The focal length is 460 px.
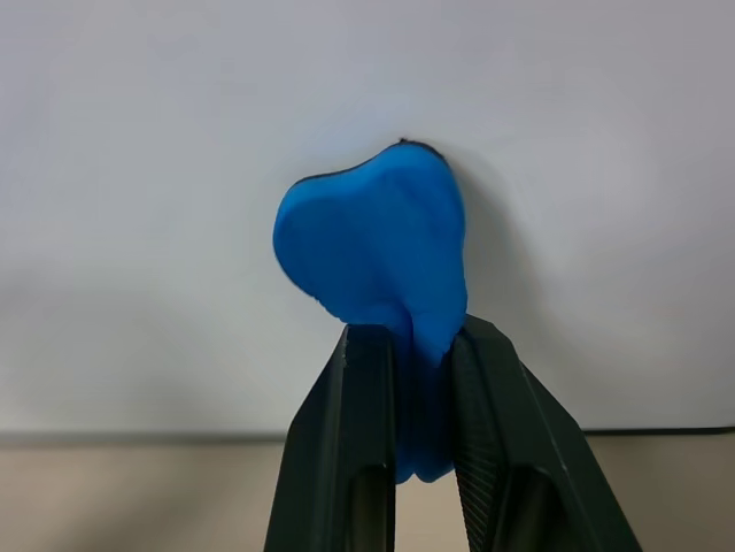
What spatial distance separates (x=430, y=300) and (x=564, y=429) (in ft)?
0.10

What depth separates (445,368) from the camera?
0.267ft

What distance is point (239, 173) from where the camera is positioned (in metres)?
0.10

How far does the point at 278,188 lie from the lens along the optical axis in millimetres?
98

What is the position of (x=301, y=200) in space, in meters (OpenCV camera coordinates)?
(-0.011, -0.014, 0.084)

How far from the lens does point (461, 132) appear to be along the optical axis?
0.09m

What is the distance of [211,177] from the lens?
97 mm

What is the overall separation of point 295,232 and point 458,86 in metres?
0.04

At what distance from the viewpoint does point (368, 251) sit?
84 millimetres

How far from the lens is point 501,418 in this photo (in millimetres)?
64

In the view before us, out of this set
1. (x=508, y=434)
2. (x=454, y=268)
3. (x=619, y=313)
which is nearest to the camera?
(x=508, y=434)

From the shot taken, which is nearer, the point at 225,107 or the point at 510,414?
the point at 510,414

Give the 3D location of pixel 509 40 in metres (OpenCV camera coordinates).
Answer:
(0.024, -0.039, 0.074)

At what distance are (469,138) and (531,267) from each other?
3.6 cm

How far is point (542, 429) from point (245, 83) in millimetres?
76

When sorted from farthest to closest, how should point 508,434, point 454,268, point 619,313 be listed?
point 619,313
point 454,268
point 508,434

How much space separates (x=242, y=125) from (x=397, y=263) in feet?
0.13

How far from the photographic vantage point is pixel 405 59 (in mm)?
78

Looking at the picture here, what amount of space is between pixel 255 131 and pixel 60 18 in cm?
3.7

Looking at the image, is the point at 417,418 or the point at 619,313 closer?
the point at 417,418

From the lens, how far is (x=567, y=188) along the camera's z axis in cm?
9.2

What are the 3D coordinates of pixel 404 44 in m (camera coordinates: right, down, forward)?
(0.007, -0.039, 0.076)

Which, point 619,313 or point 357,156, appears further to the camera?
point 619,313
